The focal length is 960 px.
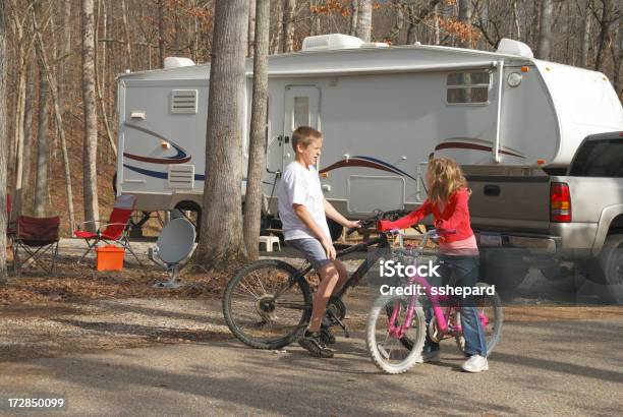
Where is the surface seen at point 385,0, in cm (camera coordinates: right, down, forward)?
(234, -660, 3055)

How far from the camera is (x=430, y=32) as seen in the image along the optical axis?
39.8 metres

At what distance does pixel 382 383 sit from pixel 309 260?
3.64 feet

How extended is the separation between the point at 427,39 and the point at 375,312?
4036 centimetres

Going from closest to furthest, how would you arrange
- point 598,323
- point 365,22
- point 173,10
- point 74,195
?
point 598,323, point 365,22, point 173,10, point 74,195

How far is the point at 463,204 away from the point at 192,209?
415 inches

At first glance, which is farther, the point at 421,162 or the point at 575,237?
the point at 421,162

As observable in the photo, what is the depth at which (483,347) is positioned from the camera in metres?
6.52

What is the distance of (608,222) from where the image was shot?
1011 centimetres

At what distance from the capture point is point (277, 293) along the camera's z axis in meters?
7.06

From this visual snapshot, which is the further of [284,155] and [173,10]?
[173,10]

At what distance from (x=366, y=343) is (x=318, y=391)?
0.62 metres

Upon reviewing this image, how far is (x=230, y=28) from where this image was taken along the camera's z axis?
1162cm

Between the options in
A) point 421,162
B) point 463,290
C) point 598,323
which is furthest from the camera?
point 421,162

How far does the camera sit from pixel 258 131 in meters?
12.5

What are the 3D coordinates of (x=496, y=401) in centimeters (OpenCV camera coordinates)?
(109, 114, 568)

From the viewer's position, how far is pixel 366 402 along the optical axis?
18.4 ft

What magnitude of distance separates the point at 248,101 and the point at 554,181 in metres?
7.37

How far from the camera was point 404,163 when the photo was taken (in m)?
14.5

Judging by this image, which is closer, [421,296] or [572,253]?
[421,296]

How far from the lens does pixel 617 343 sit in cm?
770

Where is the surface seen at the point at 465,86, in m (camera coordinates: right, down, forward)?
(2.21, -1.75, 13.82)

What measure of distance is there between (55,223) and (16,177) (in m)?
13.4
